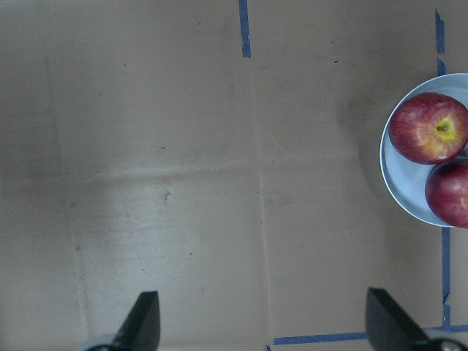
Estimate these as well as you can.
Operator: How far left or right should I steer the arm to line up with the plate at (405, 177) (centimetres)?
Robot: right: 19.5
Operator: How far left or right should I steer the arm to line up with the apple at (428, 127) (centimetres)?
Robot: right: 18.6
Operator: How much do I need to move up or down, in my own frame, to center the gripper on the apple at (428, 127) (centimetres)?
Robot: up: 8.6
